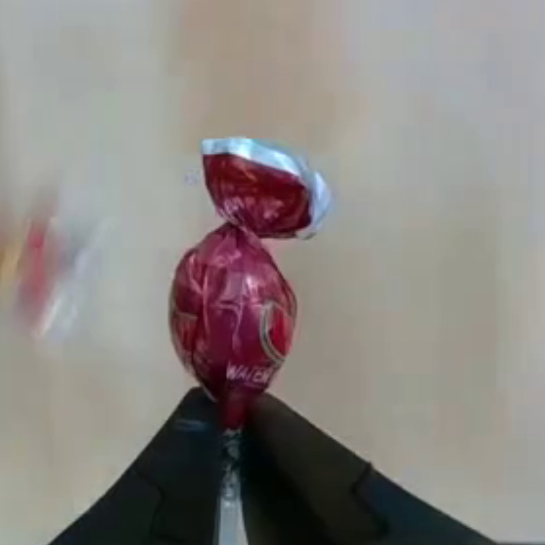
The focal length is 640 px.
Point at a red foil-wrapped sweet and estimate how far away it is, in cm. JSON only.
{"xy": [233, 299], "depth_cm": 9.1}
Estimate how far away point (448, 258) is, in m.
0.149
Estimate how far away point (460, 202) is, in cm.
14.9
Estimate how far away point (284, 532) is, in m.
0.078
